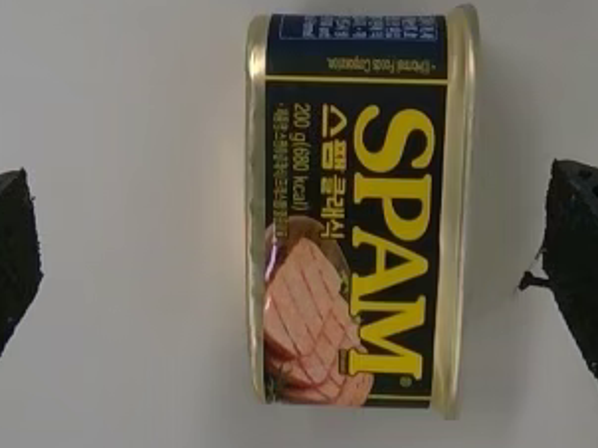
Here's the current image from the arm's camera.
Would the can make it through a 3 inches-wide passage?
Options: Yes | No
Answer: Yes
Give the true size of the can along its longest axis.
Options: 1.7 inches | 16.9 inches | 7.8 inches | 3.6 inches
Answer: 3.6 inches
